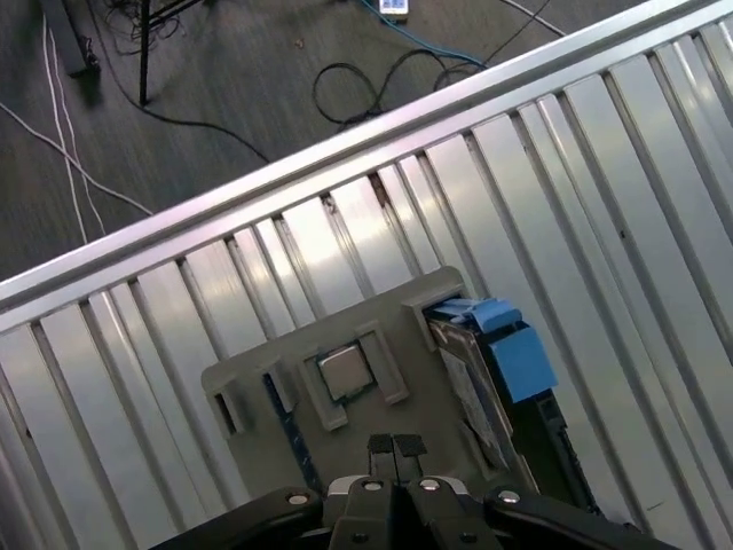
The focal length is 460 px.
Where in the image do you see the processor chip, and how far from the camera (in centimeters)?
[341, 369], 32.4 centimeters

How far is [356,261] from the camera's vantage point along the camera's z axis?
13.72 inches

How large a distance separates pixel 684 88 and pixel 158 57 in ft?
4.020

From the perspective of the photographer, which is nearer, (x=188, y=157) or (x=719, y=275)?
(x=719, y=275)

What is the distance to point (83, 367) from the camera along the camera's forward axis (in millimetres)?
340

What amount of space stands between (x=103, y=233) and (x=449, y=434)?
114.8 cm

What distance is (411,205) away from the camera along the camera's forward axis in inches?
13.71

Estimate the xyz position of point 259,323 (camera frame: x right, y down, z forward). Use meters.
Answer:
(-0.079, 0.033, 0.343)

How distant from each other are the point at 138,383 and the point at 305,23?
114.3 centimetres

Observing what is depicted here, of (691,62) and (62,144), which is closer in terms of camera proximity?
(691,62)

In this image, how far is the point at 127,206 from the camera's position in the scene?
46.55 inches

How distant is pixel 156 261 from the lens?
0.343 metres

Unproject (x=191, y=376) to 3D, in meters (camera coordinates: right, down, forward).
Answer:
(-0.130, 0.072, 0.342)

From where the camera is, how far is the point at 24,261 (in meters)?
1.176

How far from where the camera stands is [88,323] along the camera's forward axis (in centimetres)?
34.4

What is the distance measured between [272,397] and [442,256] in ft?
0.527

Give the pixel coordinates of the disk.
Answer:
[472, 384]

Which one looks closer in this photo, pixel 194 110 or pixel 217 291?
pixel 217 291

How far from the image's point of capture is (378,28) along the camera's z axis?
120.5 centimetres
